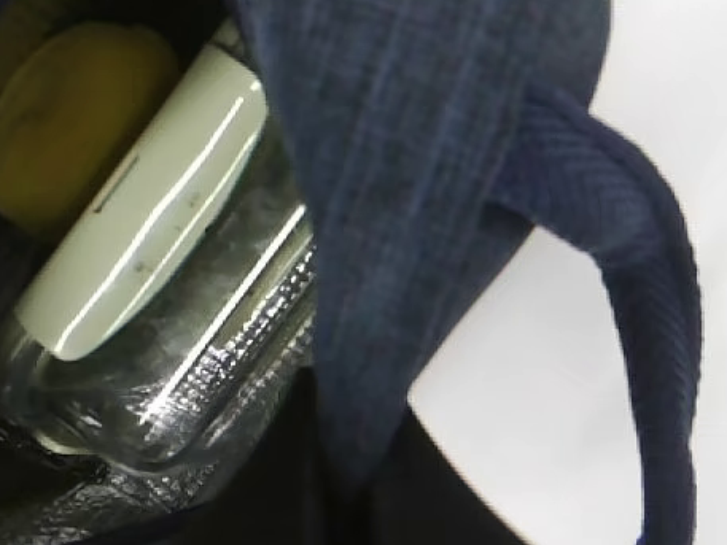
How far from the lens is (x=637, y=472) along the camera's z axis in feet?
1.030

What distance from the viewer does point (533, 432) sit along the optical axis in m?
0.311

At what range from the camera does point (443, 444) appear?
0.310 meters

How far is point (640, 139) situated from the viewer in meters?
0.305

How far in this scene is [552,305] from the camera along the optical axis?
308 mm

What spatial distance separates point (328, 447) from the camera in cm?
9.4

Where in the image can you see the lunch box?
(145, 231)

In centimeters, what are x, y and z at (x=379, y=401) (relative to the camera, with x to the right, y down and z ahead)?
(0.2, 1.7, 10.3)

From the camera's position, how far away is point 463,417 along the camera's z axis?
309 millimetres

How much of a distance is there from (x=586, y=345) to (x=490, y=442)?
5.3 centimetres

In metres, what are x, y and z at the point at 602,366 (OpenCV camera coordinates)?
(0.094, 0.037, 0.311)

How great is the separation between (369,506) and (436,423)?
23.1cm

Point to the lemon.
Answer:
(75,118)

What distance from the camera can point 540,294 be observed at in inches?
12.12

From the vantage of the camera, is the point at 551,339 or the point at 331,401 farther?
the point at 551,339

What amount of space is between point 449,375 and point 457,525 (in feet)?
0.764

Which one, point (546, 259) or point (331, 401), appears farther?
point (546, 259)

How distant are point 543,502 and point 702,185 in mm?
139
